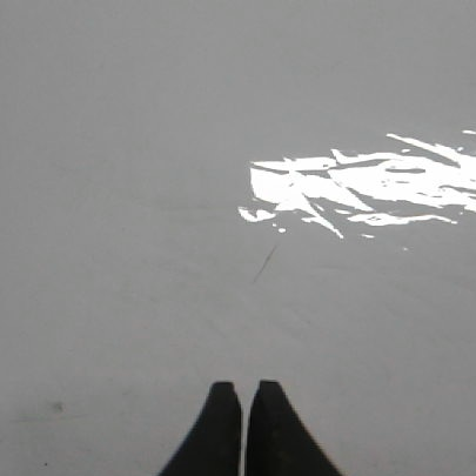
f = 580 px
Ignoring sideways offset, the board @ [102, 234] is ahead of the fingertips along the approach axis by 0.104 metres.
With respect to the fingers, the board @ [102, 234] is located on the left.
